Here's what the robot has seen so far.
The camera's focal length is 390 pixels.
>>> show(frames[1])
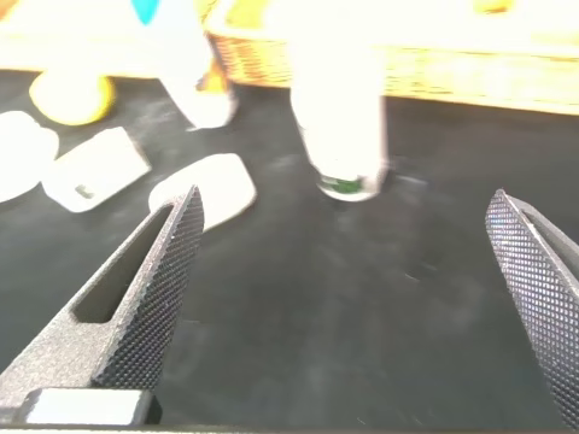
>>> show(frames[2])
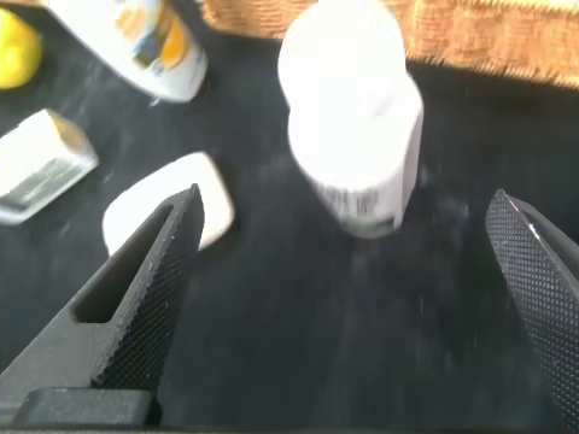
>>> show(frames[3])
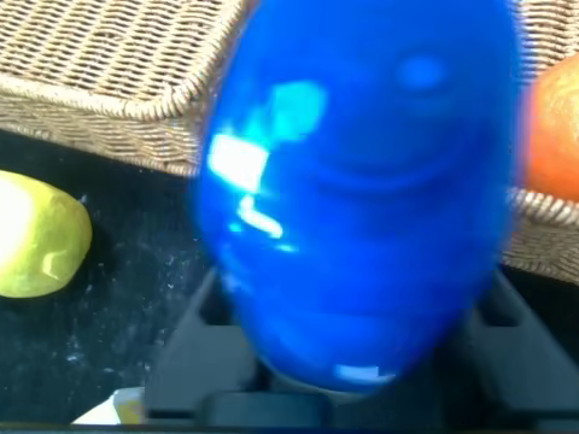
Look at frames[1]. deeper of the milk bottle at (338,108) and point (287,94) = Point (287,94)
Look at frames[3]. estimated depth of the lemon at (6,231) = 0.186 m
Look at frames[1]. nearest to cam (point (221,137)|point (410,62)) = Point (410,62)
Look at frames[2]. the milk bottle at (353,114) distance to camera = 0.135 m
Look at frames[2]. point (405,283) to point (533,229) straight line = 0.142 m
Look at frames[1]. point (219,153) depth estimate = 0.414 m
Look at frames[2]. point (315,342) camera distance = 0.242 m
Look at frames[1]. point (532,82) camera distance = 0.321 m
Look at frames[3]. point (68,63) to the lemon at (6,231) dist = 0.146 m
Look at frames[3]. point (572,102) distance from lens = 0.129 m
